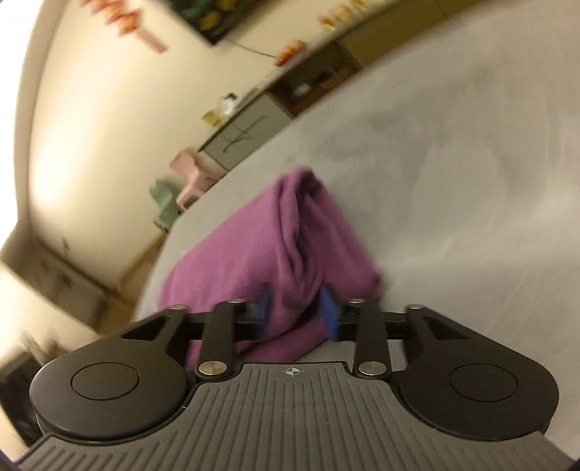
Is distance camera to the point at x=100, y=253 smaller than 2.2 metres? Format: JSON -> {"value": false}
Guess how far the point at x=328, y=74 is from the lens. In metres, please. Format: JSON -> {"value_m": 1.46}
